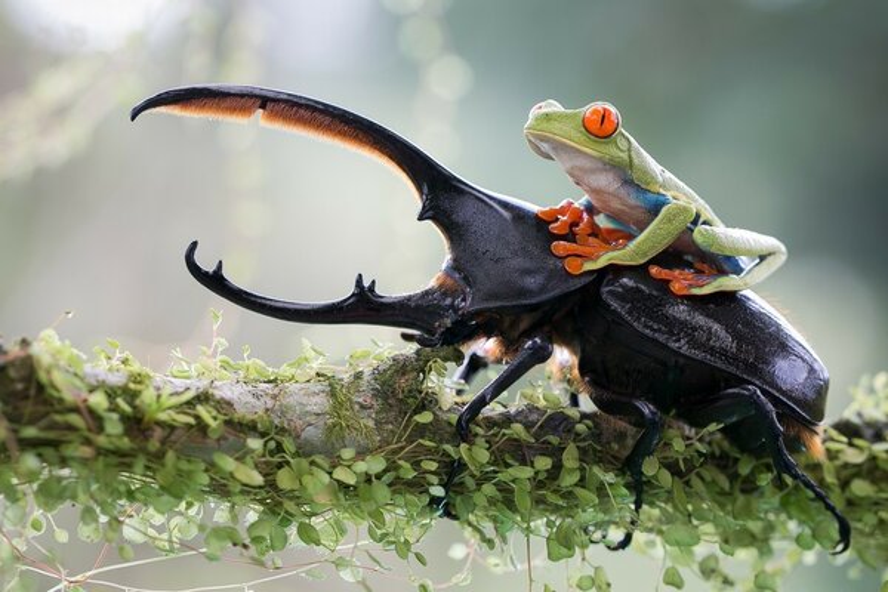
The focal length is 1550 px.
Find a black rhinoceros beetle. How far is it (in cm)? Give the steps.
Location: (552, 305)
Endpoints: (138, 110), (819, 435)
Apparent size = sqrt((819 - 138)**2 + (435 - 110)**2) = 755 px
True size ~ 14.0 cm
Distance = focal length * true size / apparent size = 1550 * 14.0 / 755 = 28.7 cm
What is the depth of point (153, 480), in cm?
24.8
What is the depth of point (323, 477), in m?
0.251
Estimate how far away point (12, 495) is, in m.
0.236
